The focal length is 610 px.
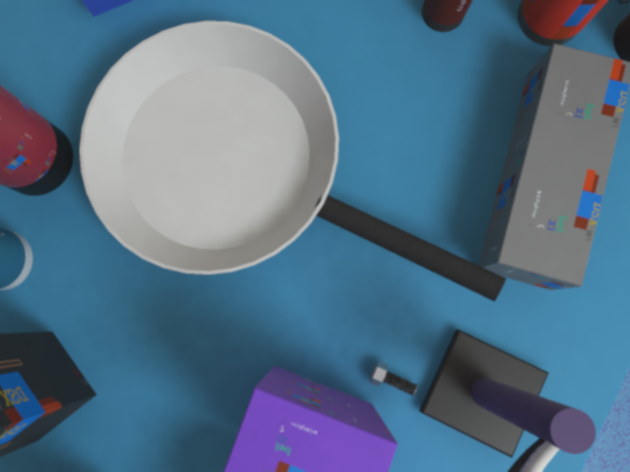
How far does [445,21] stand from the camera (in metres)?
0.590

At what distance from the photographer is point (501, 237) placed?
0.525m

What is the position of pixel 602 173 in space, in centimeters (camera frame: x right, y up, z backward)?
(24.0, 5.2, -52.2)

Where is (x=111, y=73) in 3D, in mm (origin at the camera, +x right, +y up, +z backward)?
(-192, 153, -562)

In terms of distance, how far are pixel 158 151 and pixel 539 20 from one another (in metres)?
0.382

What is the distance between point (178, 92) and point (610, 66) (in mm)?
395

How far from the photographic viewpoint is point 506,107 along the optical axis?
23.68 inches

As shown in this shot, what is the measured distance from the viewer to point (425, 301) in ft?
1.890

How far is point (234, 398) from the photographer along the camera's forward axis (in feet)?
1.851

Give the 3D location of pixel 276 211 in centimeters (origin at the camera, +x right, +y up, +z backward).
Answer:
(-3.8, 2.4, -58.4)

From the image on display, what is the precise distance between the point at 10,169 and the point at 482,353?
445mm

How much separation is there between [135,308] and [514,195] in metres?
0.360

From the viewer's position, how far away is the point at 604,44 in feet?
2.000

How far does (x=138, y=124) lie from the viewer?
0.597 meters

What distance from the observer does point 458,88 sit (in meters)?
0.604

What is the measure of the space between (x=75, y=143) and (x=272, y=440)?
0.378 meters

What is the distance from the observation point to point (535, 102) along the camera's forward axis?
541 millimetres
